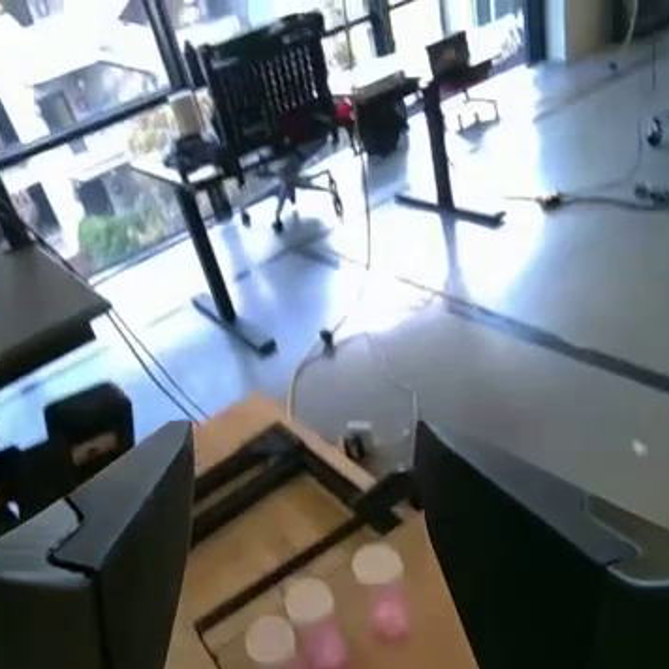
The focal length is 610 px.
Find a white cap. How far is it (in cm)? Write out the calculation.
Pixel: (309, 594)
Edge pixels: (284, 602), (333, 602)
Size in the image = 333 − 284 = 49 px
True size ≈ 2.7 cm
Distance = focal length × true size ÷ size in the image = 610 × 2.7 ÷ 49 = 33.6 cm
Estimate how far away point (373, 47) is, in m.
3.97
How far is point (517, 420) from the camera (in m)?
1.81
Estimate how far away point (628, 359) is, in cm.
188.5
